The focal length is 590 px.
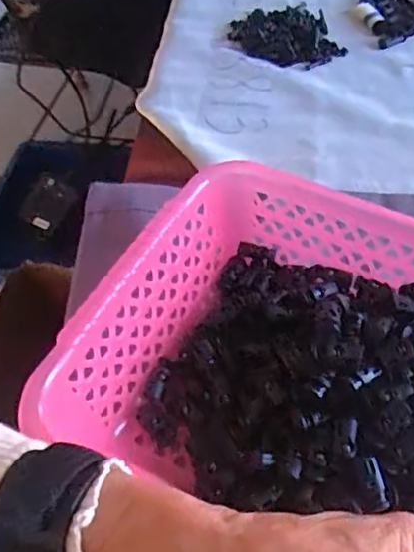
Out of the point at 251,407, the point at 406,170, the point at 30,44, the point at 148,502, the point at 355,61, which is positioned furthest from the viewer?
the point at 30,44

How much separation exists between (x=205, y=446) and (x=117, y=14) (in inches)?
27.45

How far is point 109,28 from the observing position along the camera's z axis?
0.868 meters

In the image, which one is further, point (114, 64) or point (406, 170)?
point (114, 64)

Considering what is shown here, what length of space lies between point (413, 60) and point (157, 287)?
36.5cm

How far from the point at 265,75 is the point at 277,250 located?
226 millimetres

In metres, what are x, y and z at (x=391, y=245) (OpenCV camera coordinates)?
(0.118, -0.020, 0.368)

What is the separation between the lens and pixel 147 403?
0.385 metres

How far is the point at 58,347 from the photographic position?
1.099 feet

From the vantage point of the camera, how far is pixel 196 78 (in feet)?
1.838

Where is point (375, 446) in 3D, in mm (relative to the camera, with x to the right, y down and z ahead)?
(90, 90, 314)

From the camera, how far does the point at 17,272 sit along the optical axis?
759 mm

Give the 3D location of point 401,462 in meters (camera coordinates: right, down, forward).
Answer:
(0.102, 0.097, 0.307)

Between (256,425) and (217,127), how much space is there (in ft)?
0.927

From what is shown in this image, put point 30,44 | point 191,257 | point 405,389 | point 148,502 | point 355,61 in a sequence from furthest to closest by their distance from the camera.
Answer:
point 30,44 > point 355,61 > point 191,257 > point 405,389 > point 148,502

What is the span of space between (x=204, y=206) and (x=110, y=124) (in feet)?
1.892

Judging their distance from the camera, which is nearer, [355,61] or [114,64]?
[355,61]

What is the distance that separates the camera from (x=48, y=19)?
0.850 meters

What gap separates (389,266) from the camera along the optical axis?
37.9 cm

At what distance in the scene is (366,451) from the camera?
0.315 m

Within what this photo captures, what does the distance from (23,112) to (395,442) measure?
3.046ft

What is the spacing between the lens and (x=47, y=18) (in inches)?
33.39

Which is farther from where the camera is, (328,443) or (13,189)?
(13,189)
